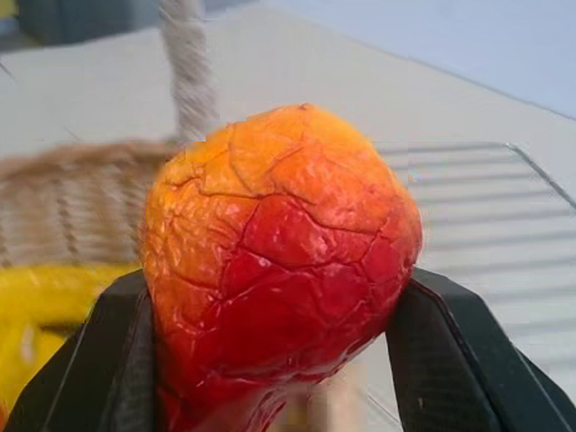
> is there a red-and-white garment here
no
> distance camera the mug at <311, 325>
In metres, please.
There isn't a mug in this view.
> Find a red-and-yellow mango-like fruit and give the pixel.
<278, 281>
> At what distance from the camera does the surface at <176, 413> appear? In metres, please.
0.078 metres
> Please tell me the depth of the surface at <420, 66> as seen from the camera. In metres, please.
0.644 metres
